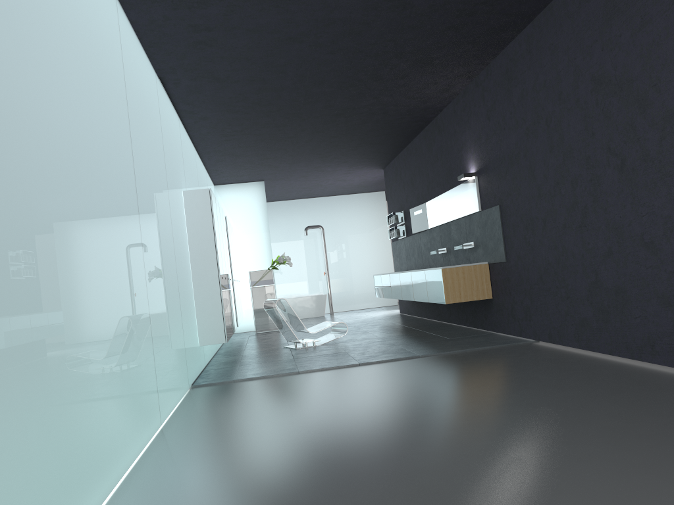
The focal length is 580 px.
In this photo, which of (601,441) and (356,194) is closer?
(601,441)

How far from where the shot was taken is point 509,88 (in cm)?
750

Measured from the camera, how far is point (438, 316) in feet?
38.5

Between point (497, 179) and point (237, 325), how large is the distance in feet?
19.5

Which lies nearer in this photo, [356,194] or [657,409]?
[657,409]

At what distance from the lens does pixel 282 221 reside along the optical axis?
18.7 m

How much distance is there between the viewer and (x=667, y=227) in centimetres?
487

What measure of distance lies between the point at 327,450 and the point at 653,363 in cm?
337

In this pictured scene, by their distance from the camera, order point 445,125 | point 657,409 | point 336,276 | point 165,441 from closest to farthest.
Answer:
point 657,409, point 165,441, point 445,125, point 336,276

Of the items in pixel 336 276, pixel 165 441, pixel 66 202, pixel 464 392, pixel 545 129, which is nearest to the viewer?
pixel 66 202

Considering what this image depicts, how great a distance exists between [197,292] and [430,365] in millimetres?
3500

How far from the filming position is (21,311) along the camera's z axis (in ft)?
8.03

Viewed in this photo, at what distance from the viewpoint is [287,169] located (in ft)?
45.4

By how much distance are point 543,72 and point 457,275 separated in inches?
127

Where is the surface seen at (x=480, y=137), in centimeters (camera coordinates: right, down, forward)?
(212, -189, 859)

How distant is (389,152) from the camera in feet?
43.1

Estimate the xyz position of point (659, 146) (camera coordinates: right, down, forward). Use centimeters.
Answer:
(268, -99, 485)

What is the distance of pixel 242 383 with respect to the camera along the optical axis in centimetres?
689

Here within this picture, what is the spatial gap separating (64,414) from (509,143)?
647 cm

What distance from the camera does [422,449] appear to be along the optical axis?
3601 mm

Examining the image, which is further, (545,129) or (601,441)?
(545,129)

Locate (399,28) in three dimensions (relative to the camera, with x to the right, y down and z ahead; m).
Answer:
(0.70, -2.65, 6.52)

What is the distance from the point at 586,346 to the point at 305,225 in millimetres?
13221
